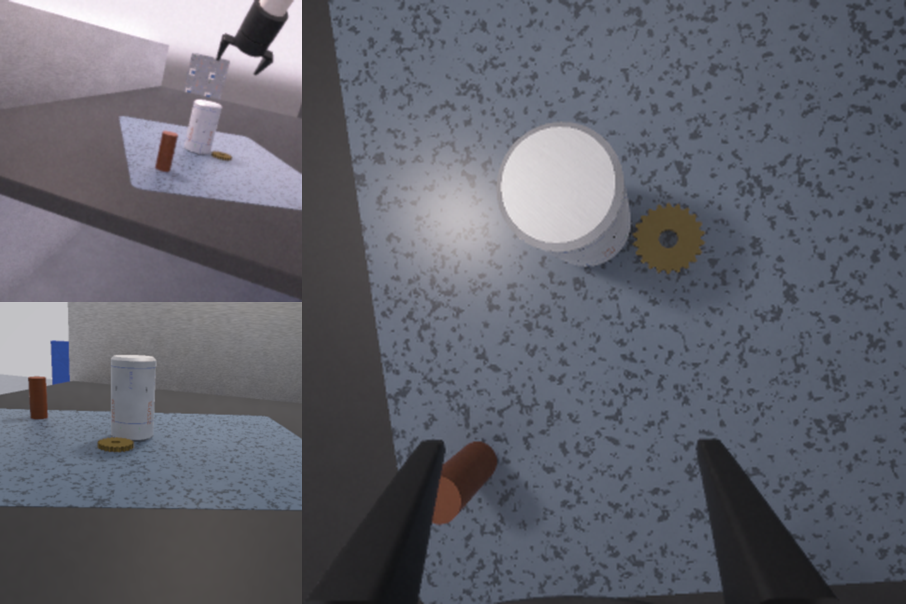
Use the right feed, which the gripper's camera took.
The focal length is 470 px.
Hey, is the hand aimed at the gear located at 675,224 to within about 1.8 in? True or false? False
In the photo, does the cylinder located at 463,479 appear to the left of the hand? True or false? True
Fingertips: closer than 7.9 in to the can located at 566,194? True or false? True
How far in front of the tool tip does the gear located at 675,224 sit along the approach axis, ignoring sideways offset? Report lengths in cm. 21.6 cm
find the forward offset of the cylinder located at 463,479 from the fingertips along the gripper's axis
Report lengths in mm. 91 mm
